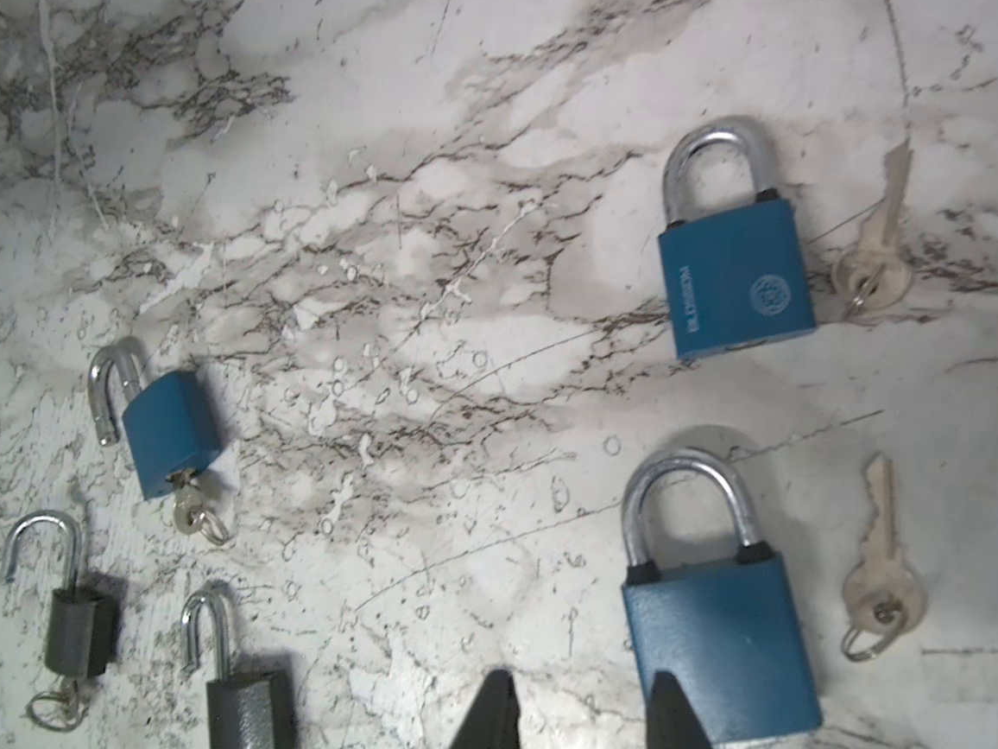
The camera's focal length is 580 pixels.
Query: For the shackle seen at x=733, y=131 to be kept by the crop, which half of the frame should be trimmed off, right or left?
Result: left
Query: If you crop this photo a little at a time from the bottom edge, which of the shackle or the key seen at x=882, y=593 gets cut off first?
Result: the key
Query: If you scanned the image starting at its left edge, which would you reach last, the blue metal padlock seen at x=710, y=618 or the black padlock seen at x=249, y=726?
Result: the blue metal padlock
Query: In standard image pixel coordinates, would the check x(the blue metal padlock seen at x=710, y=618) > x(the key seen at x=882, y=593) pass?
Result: no
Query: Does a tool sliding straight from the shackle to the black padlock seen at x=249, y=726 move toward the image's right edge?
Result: no
